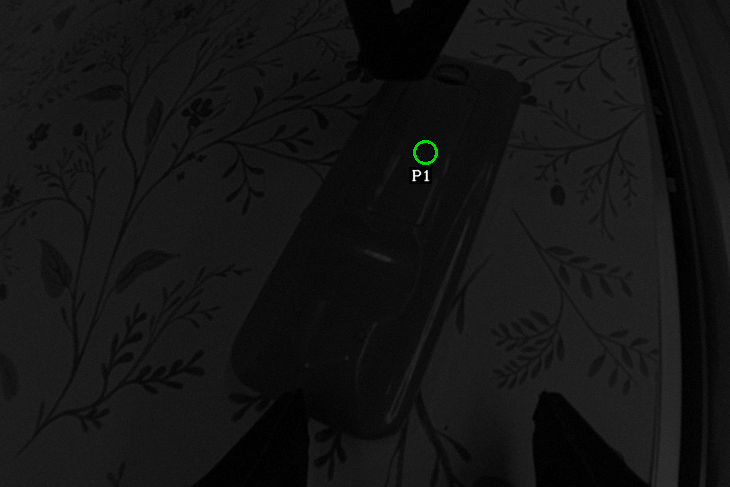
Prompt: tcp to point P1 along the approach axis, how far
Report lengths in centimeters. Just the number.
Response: 6.0

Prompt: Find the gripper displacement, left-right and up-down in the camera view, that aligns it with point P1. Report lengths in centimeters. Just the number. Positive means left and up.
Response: -0.1, 3.9

